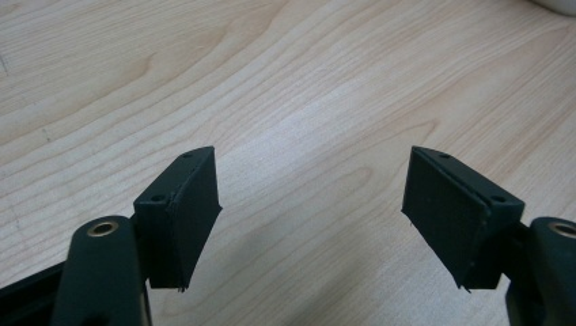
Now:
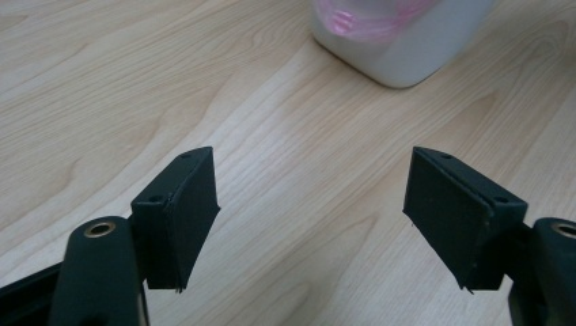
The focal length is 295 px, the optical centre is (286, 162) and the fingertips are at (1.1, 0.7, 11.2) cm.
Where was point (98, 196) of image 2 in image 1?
[171, 84]
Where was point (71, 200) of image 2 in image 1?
[150, 84]
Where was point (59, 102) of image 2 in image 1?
[135, 8]
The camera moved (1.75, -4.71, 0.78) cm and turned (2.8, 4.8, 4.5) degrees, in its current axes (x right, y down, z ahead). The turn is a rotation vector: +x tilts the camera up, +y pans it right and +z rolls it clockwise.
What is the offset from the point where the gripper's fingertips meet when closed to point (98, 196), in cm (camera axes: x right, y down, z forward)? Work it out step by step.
In image 1: (171, 84)
Lens distortion: small
Corrected for the turn = (171, 84) rotated by (-2.8, -4.8, -4.5) degrees = (138, 107)
Shift in y = 107 - 196 = -89 px
Pixels from centre = 107 - 162 = -55 px
Depth = (focal length * move down - pixels from centre * move ahead) / shift = (295 * (-4.71) - (-55) * 0.78) / (-89) = (-1389.45 - (-42.9)) / (-89) = -1346.55 / (-89) = 15.1 cm
Right of the camera = (x - centre x) * depth / focal length = (98 - 286) * 15.1 / 295 = -9.6 cm
Down from the camera = (y - centre y) * depth / focal length = (196 - 162) * 15.1 / 295 = 1.7 cm
Offset = (right, down, depth) - fingertips = (-9.6, 1.7, 15.1) - (1.1, 0.7, 11.2) = (-10.7, 1.0, 3.9) cm
Is that point where the fingertips would close? no
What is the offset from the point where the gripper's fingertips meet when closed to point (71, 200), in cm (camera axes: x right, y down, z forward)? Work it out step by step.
In image 1: (150, 84)
Lens distortion: small
Corrected for the turn = (150, 84) rotated by (-2.8, -4.8, -4.5) degrees = (115, 108)
Shift in y = 108 - 200 = -92 px
Pixels from centre = 108 - 162 = -54 px
Depth = (focal length * move down - pixels from centre * move ahead) / shift = (295 * (-4.71) - (-54) * 0.78) / (-92) = (-1389.45 - (-42.12)) / (-92) = -1347.33 / (-92) = 14.6 cm
Right of the camera ≈ -10.8 cm
Down from the camera ≈ 1.9 cm
Offset = (right, down, depth) - fingertips = (-10.8, 1.9, 14.6) - (1.1, 0.7, 11.2) = (-11.9, 1.2, 3.4) cm
Is that point where the fingertips would close? no
